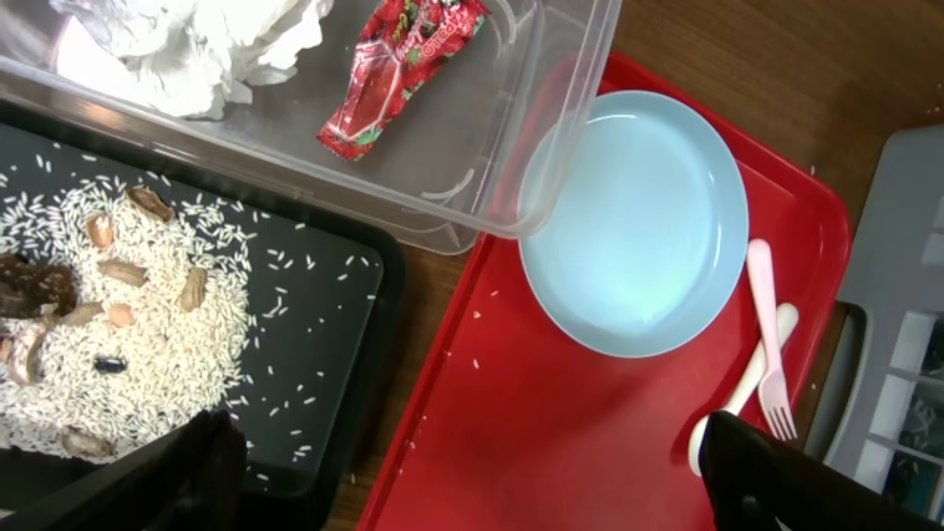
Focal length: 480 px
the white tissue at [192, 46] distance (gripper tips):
26.5 cm
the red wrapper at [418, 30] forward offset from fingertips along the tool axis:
25.3 cm
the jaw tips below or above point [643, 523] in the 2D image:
above
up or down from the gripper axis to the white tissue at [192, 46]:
up
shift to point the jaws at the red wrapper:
left by 3.3 cm, up by 7.4 cm
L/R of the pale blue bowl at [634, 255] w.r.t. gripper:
right
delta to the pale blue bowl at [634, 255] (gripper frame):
right by 11.9 cm, down by 7.5 cm, forward by 24.8 cm
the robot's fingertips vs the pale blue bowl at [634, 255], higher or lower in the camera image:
lower
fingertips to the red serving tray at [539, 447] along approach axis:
17.7 cm
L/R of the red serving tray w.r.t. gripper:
right
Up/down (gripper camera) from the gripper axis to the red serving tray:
down
